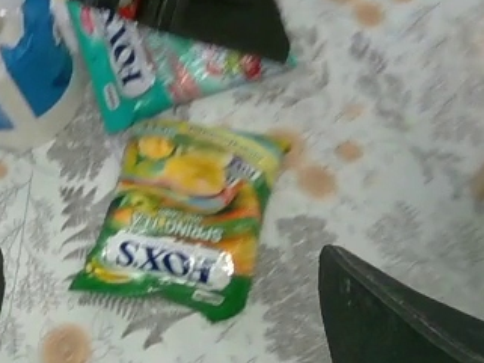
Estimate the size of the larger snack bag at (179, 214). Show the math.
Real span ≈ 14.1 cm
Endpoints: (158, 294), (203, 127)
Span in the image = √((203 - 158)² + (294 - 127)²) = 173 px
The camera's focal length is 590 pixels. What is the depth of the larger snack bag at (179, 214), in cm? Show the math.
Distance = focal length · real span / span in the image = 590 · 14.1 / 173 = 48.1 cm
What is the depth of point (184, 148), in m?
0.482
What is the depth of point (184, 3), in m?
0.241
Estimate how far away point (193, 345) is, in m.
0.440
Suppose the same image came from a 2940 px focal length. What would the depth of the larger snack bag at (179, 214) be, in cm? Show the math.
Distance = focal length · real span / span in the image = 2940 · 14.1 / 173 = 239.6 cm
